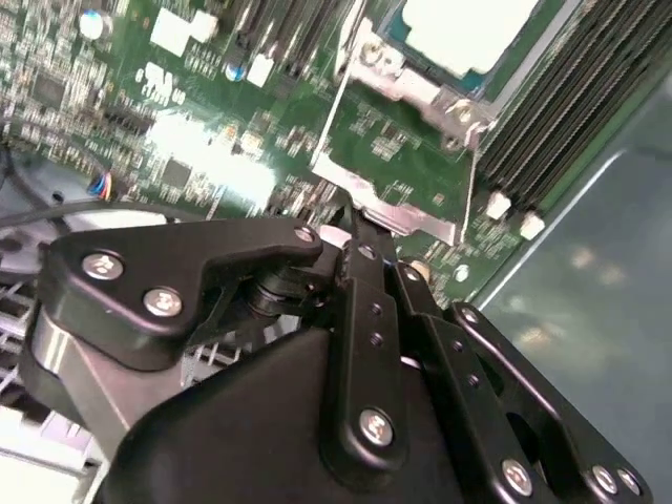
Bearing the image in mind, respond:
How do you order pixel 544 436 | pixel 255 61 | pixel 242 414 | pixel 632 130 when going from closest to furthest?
pixel 242 414
pixel 544 436
pixel 255 61
pixel 632 130

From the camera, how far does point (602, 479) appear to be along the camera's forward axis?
0.259 ft

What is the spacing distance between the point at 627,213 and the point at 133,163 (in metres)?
0.210

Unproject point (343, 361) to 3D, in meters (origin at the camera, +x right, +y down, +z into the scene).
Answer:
(0.002, 0.020, 0.073)

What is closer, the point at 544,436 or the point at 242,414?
the point at 242,414

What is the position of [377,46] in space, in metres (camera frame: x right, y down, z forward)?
(0.017, -0.079, 0.161)

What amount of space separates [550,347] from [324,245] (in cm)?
14.9

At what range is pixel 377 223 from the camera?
0.498 ft

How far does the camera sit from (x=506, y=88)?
0.174 metres

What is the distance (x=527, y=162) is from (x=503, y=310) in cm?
7.2

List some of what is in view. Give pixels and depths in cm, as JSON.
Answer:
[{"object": "thin locking lever", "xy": [335, 106], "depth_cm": 17.6}, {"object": "cpu cover", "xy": [394, 81], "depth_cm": 16.8}]

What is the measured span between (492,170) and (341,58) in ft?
0.276

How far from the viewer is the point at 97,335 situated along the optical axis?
0.211ft

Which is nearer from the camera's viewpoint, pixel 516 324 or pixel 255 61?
pixel 255 61

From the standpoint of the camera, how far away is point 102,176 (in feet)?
0.559

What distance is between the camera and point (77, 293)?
2.46 inches

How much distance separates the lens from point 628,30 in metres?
0.166

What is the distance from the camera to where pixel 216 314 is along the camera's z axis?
0.098 meters
